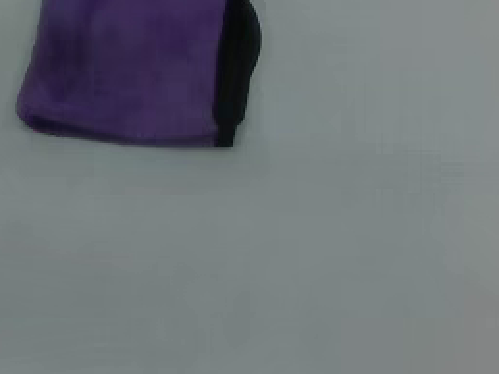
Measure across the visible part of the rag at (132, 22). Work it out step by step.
True size: about 11.5 cm
Edges: (41, 5), (258, 47)
Size in pixels = sqrt((258 - 41)^2 + (47 - 5)^2) = 221 px
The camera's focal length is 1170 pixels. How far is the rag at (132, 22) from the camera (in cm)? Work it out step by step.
Distance = focal length * true size / size in pixels = 1170 * 11.5 / 221 = 60.9 cm
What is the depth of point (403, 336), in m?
0.51
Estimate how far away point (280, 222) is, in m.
0.54
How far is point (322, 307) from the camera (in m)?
0.52
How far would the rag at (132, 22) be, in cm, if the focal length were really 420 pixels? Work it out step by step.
Distance = focal length * true size / size in pixels = 420 * 11.5 / 221 = 21.9 cm
